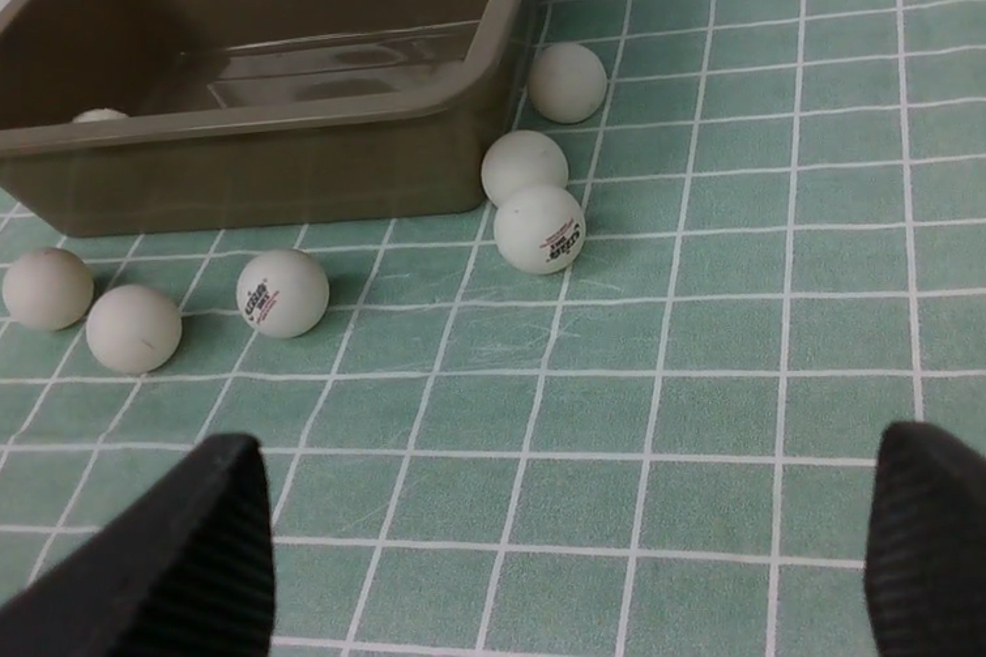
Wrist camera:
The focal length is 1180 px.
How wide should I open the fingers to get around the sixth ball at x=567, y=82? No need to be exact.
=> about 4 cm
